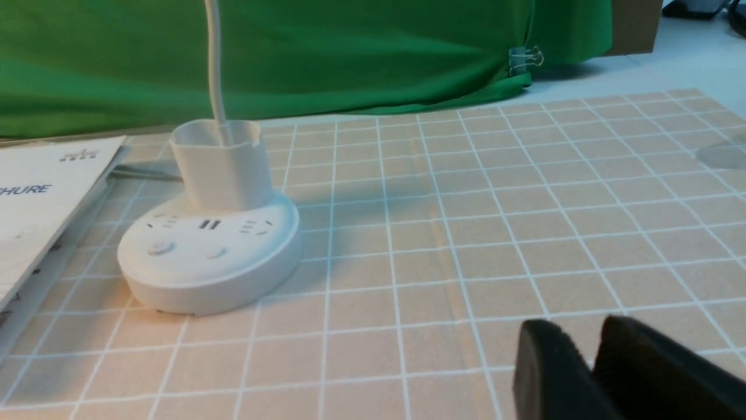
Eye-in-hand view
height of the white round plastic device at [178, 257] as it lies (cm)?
3
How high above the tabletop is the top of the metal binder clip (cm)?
6
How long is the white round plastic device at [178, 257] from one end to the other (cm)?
13
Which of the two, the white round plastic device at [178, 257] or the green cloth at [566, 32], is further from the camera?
green cloth
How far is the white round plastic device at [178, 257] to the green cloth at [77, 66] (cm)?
37
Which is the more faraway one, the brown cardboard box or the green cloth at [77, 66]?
brown cardboard box
